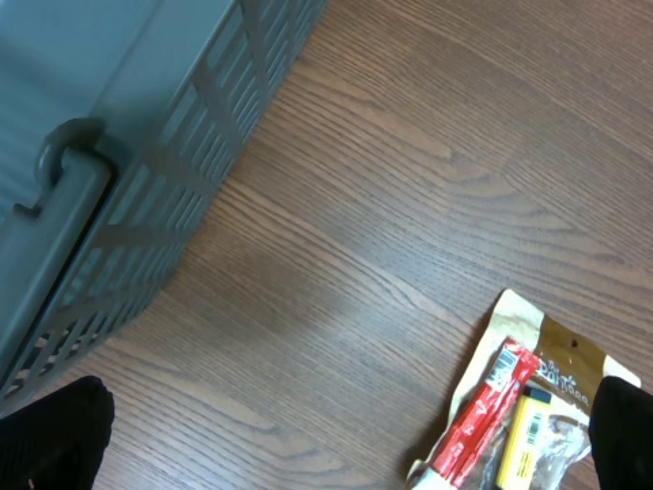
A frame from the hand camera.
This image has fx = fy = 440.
**Question:** Estimate the distance from the camera to the point at (63, 199).
**Answer:** around 0.115 m

**Question:** What's the depth of the point at (53, 207) in this frame?
**Answer:** around 0.114 m

**Question:** The point at (227, 233) is how far from the camera?
**Answer:** around 0.381 m

